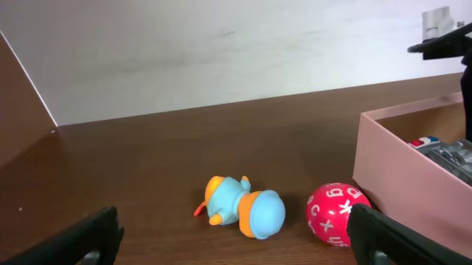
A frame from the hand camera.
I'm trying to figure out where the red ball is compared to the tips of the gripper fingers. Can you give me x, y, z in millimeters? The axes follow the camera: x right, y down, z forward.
(95, 34, 142)

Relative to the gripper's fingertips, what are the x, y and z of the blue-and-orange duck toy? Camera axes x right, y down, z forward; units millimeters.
(21, 46, 158)

